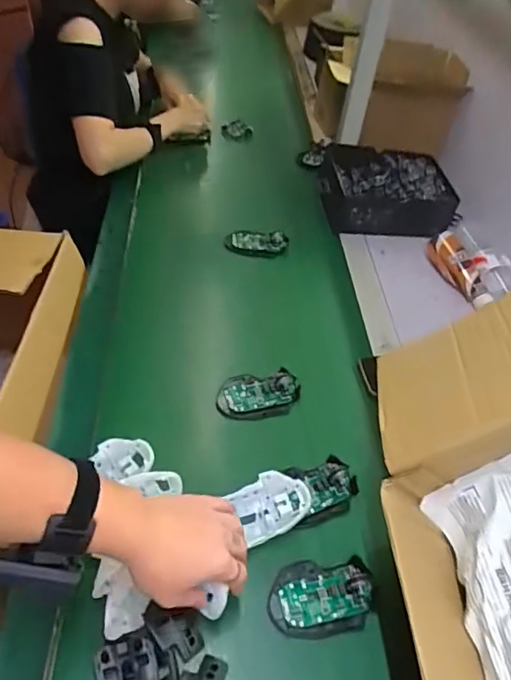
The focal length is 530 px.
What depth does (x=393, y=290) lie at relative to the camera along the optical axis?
3.564 feet

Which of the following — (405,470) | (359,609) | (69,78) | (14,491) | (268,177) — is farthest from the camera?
(69,78)

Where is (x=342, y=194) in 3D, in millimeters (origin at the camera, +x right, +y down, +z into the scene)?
(165, -278, 1001)

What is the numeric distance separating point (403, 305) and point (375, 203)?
0.764 feet

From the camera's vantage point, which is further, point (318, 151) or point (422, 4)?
point (318, 151)

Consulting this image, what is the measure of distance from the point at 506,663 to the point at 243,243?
0.721 m

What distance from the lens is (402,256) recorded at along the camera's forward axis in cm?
101.4

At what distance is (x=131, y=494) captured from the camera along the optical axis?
0.443 metres

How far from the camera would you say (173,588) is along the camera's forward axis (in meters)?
0.445

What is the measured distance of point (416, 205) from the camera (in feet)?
3.189

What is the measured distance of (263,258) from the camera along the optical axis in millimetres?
947

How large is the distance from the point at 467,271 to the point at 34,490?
787 mm

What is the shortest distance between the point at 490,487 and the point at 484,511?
0.024 m

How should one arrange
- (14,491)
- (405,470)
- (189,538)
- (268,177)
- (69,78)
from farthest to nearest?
(69,78)
(268,177)
(405,470)
(189,538)
(14,491)

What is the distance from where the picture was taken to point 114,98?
51.26 inches

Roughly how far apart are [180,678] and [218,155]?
3.432 ft

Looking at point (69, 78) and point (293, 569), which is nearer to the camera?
point (293, 569)

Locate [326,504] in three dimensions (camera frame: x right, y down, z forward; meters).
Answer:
(0.085, 0.198, 0.631)

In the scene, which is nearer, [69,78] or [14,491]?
[14,491]

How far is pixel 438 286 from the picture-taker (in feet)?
3.521

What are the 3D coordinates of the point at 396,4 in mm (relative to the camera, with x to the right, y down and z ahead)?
(234, -557, 869)

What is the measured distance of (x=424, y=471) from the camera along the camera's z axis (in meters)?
0.495

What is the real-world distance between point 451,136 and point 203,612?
114.9 cm
